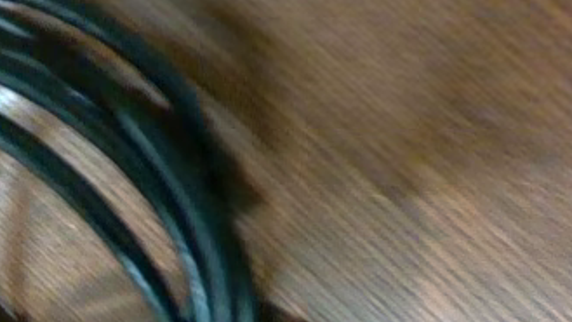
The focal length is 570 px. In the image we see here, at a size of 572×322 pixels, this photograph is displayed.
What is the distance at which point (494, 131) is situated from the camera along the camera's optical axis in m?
0.120

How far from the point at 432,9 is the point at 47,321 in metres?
0.134

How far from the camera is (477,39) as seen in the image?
11.8 cm

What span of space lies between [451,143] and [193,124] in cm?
5.6

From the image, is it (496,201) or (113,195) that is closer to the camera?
(496,201)

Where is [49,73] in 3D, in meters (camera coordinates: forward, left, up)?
(0.118, 0.051, 0.019)

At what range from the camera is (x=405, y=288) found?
13.0 cm

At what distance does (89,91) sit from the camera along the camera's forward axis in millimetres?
115

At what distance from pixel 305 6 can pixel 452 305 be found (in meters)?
0.072

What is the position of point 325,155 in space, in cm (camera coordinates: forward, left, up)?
(13.0, -0.8, 0.1)

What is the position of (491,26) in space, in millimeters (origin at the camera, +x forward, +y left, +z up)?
(117, -38, 25)

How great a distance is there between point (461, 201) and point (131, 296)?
0.289 feet

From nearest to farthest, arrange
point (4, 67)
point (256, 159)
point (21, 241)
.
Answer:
point (4, 67) → point (256, 159) → point (21, 241)

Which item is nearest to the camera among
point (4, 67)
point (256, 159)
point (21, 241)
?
point (4, 67)

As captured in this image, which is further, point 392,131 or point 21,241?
point 21,241

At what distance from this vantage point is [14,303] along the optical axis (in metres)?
0.163

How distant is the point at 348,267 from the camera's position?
0.436ft

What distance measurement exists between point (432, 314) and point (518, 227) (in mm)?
26

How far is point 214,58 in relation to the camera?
0.132m

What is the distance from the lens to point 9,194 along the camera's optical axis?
0.511ft

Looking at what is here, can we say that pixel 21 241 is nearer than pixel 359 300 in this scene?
No

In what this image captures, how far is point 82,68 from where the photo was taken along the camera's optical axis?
0.393ft

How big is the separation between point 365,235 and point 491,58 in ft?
0.143
